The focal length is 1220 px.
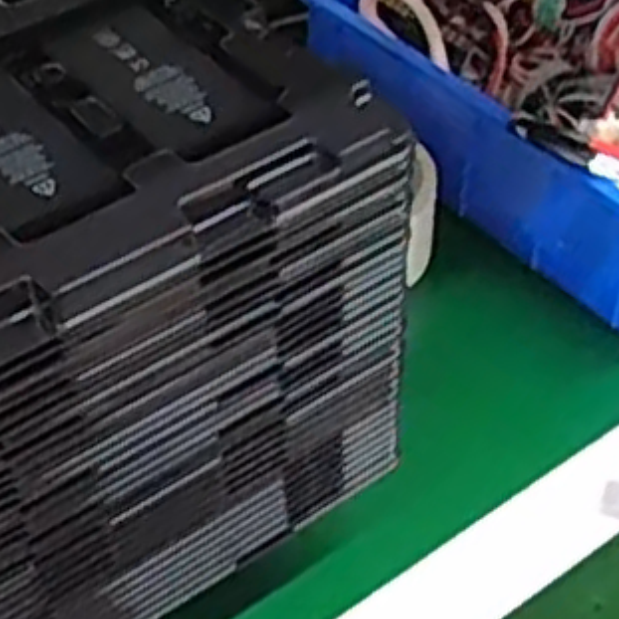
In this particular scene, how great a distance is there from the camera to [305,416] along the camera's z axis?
44.2 centimetres

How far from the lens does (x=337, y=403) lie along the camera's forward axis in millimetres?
451

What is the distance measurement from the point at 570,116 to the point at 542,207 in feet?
0.186

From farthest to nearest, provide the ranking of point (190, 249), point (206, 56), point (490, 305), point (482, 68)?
point (482, 68) > point (490, 305) > point (206, 56) > point (190, 249)

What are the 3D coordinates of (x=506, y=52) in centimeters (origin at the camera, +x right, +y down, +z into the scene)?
(11.3, -14.8, 72.4)

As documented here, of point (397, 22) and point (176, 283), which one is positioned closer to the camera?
point (176, 283)

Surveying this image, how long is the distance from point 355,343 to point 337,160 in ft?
0.275

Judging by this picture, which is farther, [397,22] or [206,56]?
[397,22]

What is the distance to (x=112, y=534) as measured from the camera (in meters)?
0.409

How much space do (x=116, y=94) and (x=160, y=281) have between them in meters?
0.084

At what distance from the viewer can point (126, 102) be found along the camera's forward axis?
0.403 metres

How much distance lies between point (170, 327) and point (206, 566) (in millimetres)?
121

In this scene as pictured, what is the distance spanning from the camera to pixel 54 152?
15.29 inches

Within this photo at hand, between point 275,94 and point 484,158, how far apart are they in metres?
0.279

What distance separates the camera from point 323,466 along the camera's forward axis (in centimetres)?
46.8

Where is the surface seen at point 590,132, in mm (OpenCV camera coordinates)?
(133, -84, 599)

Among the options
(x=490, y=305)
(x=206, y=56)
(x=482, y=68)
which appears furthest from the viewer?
(x=482, y=68)

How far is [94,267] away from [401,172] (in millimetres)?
109

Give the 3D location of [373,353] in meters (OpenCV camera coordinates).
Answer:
(0.023, 0.016, 0.450)

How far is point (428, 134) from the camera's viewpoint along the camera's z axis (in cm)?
68.3

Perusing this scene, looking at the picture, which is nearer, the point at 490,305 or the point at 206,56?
the point at 206,56

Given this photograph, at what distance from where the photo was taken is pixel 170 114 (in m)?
0.403

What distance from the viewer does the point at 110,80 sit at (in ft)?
1.359
